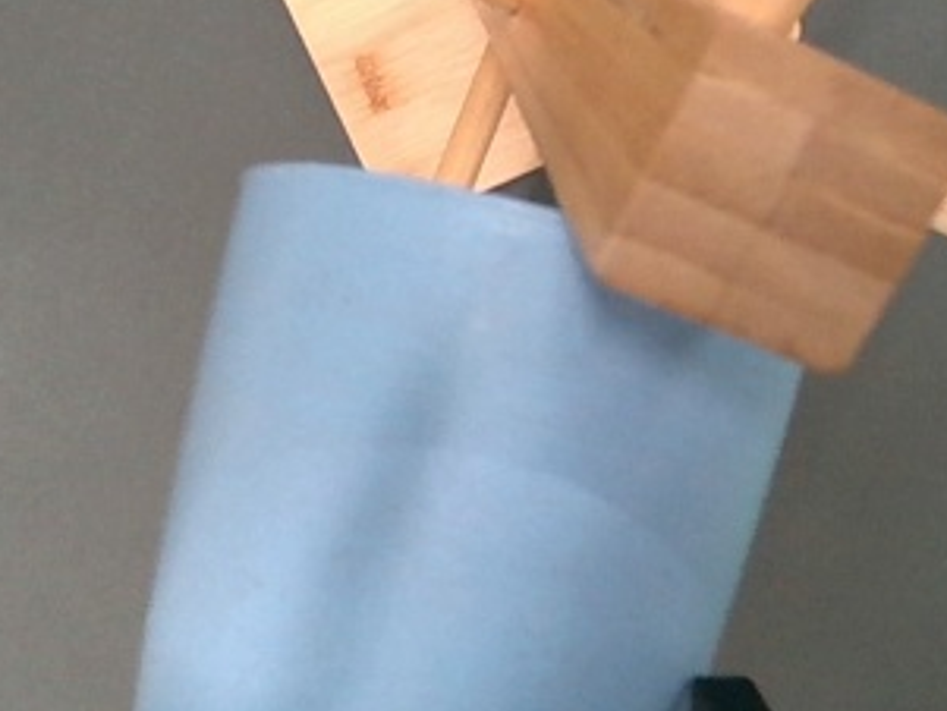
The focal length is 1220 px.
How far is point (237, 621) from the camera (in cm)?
14.1
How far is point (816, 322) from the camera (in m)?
0.11
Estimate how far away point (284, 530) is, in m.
0.14
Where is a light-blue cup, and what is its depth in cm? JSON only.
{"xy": [476, 476], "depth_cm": 13.0}
